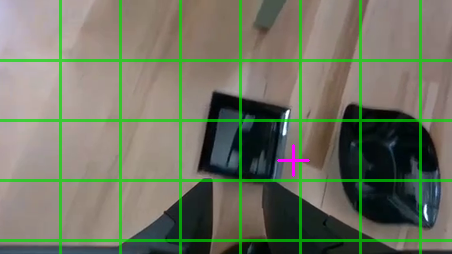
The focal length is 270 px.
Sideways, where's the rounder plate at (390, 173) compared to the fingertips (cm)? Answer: Right: 13.0 cm.
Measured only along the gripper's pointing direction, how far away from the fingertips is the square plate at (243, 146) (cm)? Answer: Approx. 10.3 cm.
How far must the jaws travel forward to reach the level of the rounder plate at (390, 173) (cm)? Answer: Approx. 10.1 cm.
